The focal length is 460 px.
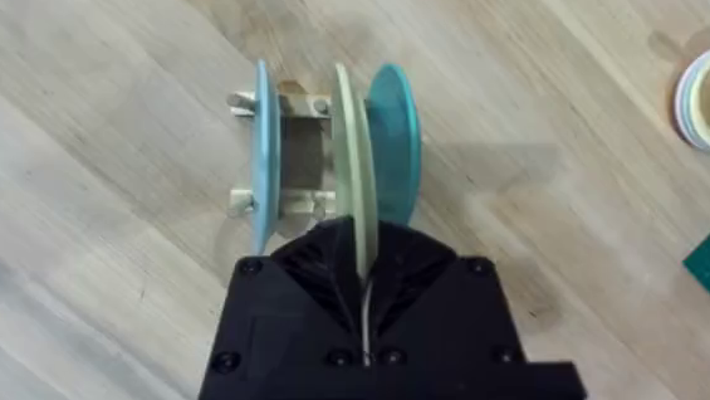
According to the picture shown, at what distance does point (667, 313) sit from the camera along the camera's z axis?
380mm

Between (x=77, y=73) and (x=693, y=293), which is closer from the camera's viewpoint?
(x=77, y=73)

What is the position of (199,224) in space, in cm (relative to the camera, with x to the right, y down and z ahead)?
(-11.6, 1.8, 34.4)

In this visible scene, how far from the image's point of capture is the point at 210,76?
1.079 ft

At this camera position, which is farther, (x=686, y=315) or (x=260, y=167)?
(x=686, y=315)

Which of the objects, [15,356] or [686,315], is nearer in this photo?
[15,356]

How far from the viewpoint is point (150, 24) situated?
0.321m

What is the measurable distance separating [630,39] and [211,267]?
360mm

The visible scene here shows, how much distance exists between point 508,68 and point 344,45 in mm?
123

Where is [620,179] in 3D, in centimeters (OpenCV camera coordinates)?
(20.9, -1.6, 36.0)

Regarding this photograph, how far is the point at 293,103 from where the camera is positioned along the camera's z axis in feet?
1.063

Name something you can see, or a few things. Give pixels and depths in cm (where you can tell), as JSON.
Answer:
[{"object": "teal plate", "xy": [392, 137], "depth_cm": 24.4}, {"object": "cream-yellow plate", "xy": [349, 142]}, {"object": "light blue plate", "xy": [262, 137], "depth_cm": 22.1}, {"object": "dish rack", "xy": [293, 149], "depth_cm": 34.0}]

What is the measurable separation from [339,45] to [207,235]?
0.170 m

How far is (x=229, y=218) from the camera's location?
34.4 centimetres

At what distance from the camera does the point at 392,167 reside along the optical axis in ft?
0.801

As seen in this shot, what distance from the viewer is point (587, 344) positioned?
37.9 centimetres

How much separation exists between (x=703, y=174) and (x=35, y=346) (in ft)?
1.758

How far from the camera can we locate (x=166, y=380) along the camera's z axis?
36.0 centimetres
